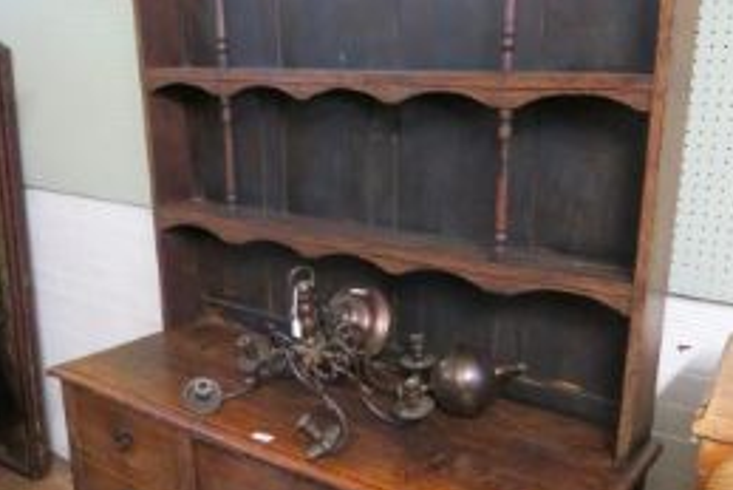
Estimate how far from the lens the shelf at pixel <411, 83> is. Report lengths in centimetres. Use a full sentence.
Along the camera's viewing axis, the shelf at pixel <411, 83> is 168.2cm out.
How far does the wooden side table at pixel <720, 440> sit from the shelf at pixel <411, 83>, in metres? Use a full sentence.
The distance from the shelf at pixel <411, 83> to the wooden side table at pixel <720, 440> is 0.845m.
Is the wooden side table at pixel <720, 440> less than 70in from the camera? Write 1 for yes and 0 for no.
1
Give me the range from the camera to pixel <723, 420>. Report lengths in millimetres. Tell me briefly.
Pixel <723, 420> appears at a camera distance of 1335mm.
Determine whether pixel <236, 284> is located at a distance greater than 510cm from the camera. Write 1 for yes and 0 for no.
0
